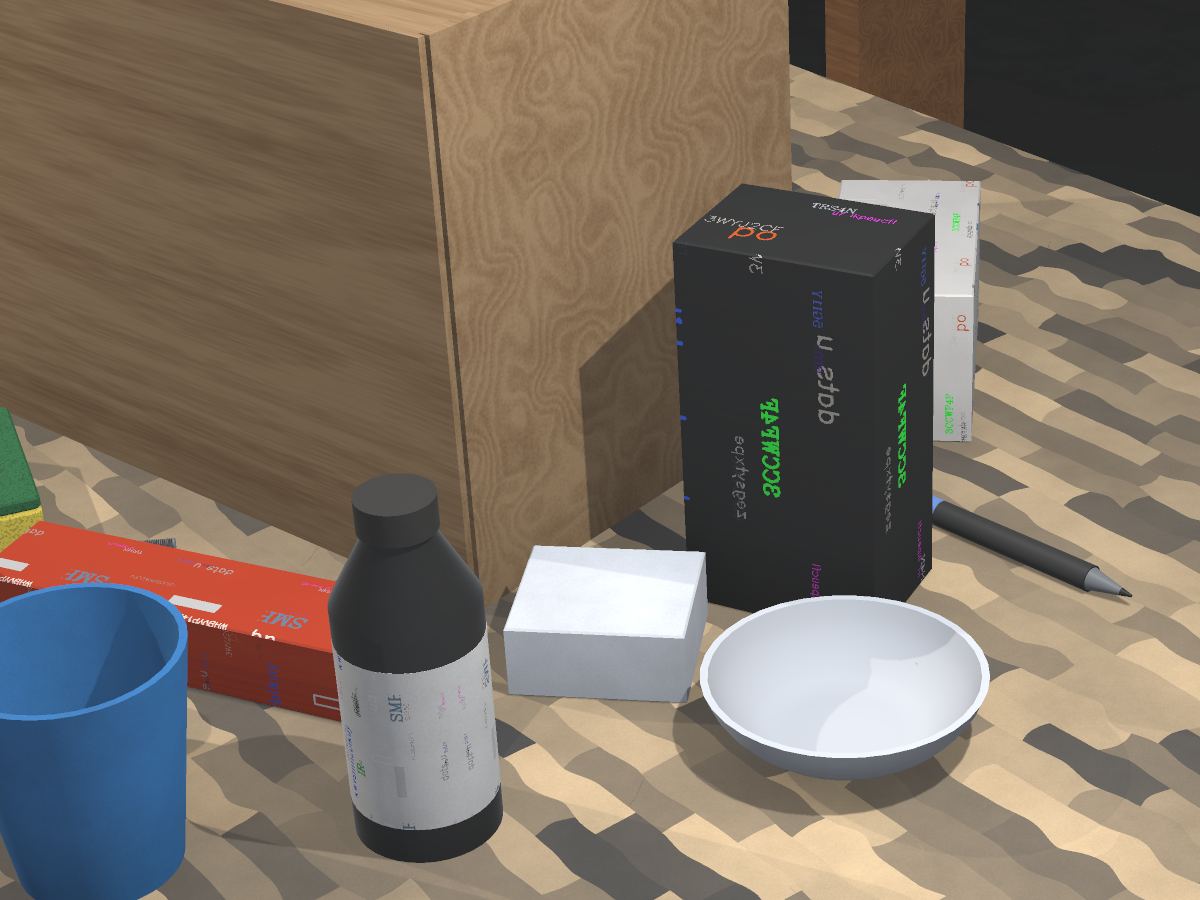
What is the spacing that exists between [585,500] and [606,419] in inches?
1.45

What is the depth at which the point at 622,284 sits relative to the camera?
1.096m

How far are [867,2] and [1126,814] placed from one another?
1.882 meters

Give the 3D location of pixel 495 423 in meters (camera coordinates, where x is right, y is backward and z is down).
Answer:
(-0.043, -1.056, -0.011)

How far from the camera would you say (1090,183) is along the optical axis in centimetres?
144.1

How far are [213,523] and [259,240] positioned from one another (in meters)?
0.152

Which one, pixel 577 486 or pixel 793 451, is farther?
pixel 577 486

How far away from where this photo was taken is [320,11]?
0.993 metres

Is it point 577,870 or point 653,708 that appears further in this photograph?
point 653,708

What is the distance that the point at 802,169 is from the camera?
148.2 cm

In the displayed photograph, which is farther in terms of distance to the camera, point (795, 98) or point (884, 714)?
point (795, 98)

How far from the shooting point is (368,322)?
1050 mm

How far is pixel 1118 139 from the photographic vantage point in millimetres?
3864

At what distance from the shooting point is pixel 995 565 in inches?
43.03

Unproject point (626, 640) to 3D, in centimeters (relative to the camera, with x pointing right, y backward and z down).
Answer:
(1.0, -100.5, 7.5)

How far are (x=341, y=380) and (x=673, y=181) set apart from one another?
0.167m

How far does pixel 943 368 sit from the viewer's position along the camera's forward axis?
3.842ft
